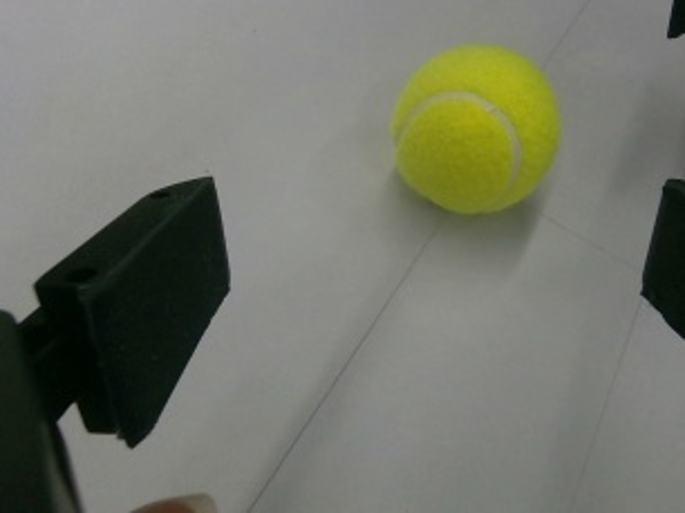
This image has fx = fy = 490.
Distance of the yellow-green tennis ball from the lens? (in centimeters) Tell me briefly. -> That's 16.6 cm.
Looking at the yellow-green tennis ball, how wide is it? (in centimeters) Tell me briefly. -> Maybe 6.3 cm.
